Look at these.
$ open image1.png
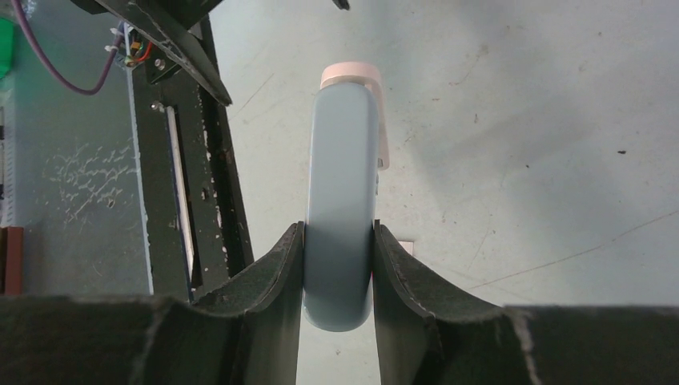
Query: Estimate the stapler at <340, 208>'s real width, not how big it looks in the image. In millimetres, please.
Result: 27 mm
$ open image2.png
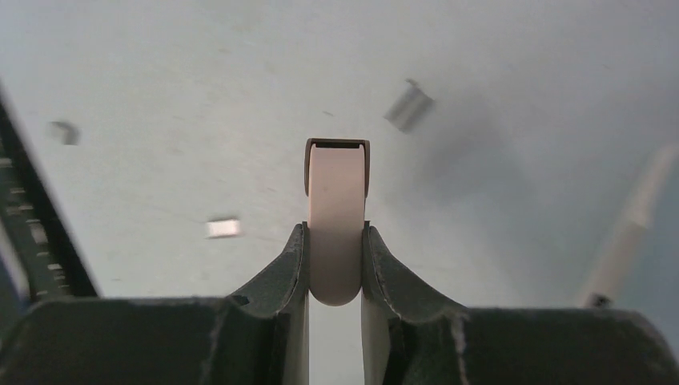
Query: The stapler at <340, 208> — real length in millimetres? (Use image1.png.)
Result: 119 mm
